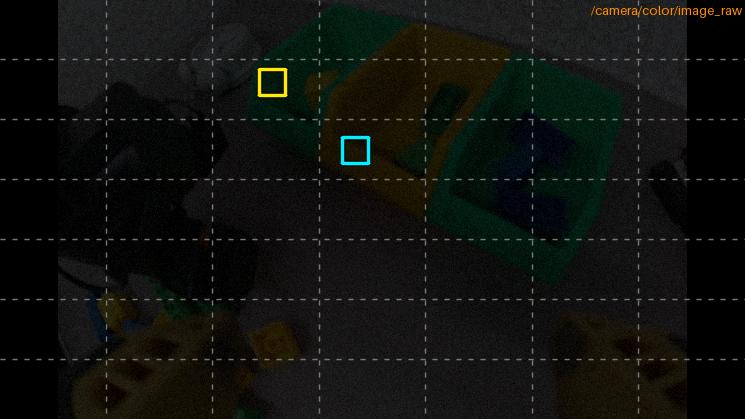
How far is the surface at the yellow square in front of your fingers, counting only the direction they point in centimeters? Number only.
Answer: 33.4
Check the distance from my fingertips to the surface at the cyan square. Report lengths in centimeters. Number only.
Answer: 24.3
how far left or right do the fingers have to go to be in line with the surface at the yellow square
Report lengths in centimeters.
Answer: left by 15.0
